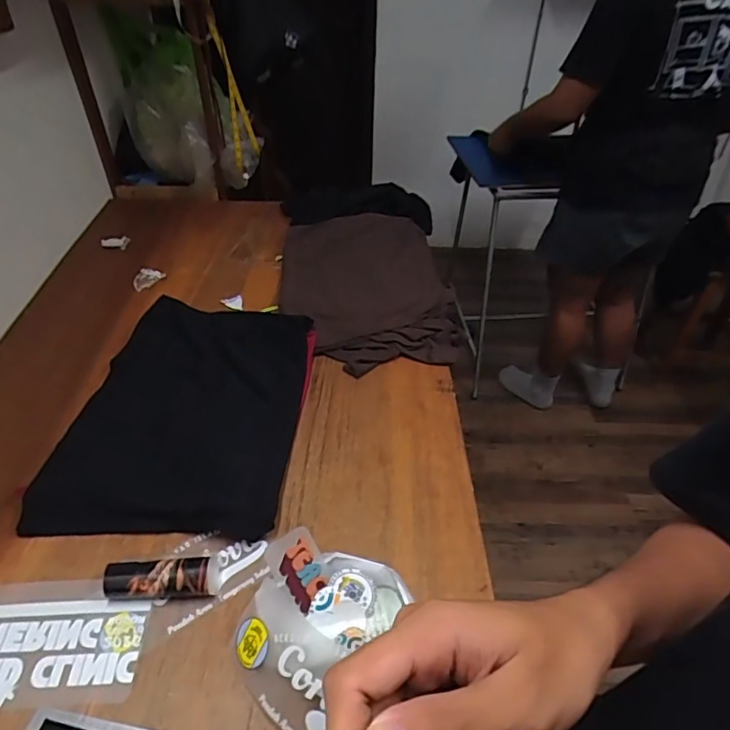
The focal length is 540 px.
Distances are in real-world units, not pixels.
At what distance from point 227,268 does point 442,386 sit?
58.6cm

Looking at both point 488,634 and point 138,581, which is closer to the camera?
point 488,634

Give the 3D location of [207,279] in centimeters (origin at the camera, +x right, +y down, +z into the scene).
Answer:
(-36.0, -19.5, 122.8)

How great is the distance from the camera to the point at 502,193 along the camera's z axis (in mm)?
1759

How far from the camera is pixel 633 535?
169.5 centimetres

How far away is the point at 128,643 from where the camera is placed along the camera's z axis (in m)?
0.664

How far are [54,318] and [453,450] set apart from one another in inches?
34.18

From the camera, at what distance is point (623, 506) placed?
179.1cm

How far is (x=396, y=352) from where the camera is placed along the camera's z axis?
3.518ft

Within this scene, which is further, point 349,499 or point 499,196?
point 499,196

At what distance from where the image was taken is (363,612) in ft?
2.217

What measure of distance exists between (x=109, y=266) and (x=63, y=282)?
106mm

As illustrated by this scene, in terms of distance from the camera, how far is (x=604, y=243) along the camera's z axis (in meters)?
1.595

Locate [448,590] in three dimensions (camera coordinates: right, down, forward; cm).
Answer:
(11.1, 30.2, 72.0)

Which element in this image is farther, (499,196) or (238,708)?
(499,196)

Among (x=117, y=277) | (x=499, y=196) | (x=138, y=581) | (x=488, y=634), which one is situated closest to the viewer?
(x=488, y=634)

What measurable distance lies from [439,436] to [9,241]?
54.24 inches

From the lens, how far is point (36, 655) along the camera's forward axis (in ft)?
2.133

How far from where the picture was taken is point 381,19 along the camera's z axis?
1803mm

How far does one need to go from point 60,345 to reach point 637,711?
3.609ft

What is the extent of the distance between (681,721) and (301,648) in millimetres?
382

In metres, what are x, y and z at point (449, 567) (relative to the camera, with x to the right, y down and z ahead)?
(0.119, 0.283, 0.753)

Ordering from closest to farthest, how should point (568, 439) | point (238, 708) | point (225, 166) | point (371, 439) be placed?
1. point (238, 708)
2. point (371, 439)
3. point (225, 166)
4. point (568, 439)
